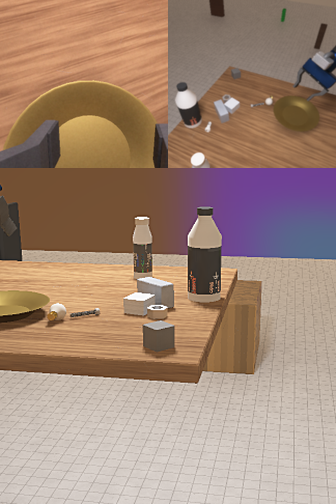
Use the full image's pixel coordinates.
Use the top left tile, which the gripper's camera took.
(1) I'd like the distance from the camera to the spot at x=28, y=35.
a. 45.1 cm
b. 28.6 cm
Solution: b
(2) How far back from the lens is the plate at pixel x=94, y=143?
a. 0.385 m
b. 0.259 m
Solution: b
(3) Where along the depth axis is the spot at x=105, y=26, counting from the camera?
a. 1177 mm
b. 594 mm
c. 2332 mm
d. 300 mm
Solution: d
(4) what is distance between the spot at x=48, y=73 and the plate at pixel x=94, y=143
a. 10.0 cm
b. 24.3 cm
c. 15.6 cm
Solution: a
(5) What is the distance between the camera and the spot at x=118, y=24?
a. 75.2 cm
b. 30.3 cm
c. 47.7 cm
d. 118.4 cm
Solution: b
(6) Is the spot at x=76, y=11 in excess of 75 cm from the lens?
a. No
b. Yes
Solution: a
